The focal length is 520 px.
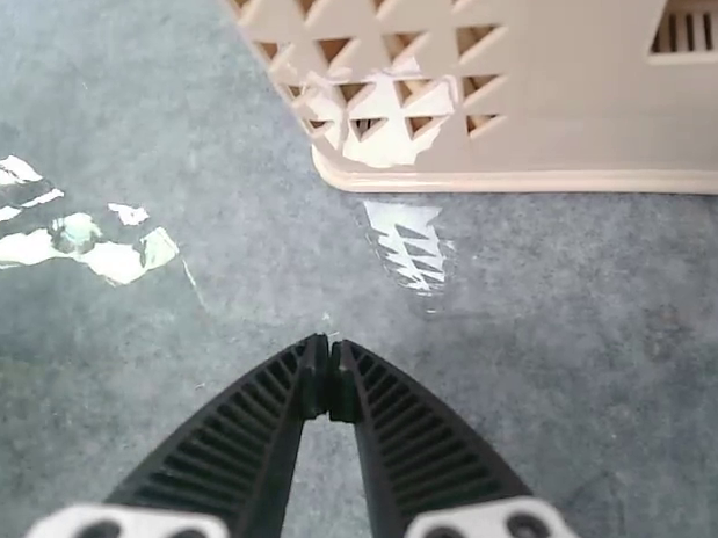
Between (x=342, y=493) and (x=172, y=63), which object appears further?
(x=172, y=63)

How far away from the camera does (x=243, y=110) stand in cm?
21.2

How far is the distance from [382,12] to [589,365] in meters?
0.108

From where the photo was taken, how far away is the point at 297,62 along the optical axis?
12.7 cm

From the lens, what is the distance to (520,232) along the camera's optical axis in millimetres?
165

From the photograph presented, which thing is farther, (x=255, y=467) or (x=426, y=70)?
(x=426, y=70)

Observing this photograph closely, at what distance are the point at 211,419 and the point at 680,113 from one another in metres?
0.126

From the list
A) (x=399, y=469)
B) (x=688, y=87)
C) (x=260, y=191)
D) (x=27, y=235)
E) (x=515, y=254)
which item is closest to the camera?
(x=399, y=469)

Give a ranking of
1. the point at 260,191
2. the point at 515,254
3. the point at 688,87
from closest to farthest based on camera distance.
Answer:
the point at 688,87
the point at 515,254
the point at 260,191

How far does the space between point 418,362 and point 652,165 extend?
89 millimetres

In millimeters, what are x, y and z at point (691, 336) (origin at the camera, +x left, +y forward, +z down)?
(-92, 143, 19)

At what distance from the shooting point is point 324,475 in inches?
6.15

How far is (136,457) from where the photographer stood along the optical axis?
0.173 m

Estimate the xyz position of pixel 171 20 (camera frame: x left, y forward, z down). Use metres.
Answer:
(0.085, 0.240, -0.113)

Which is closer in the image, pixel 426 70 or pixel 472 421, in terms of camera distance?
pixel 426 70

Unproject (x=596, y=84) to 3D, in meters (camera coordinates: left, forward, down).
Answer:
(-0.055, 0.119, -0.042)

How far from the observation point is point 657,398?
140mm

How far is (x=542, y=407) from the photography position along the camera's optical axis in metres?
0.147

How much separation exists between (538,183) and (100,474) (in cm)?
17.0

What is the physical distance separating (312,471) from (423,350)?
0.161 feet

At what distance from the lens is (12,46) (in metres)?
0.265

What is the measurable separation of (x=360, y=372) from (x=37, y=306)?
0.496 ft

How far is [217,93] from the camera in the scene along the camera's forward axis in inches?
8.59
